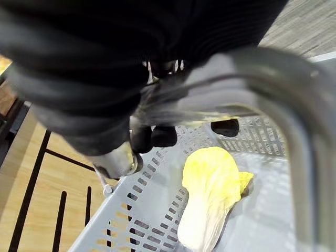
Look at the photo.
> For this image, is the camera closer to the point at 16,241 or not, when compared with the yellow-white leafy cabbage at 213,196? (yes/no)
no
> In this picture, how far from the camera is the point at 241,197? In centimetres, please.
29.0 centimetres
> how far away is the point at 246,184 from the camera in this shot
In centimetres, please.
29.1 centimetres
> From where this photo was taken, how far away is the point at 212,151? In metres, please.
0.280 metres
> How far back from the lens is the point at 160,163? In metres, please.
0.273 metres
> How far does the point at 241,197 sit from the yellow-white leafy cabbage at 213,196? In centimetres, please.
6.9 centimetres
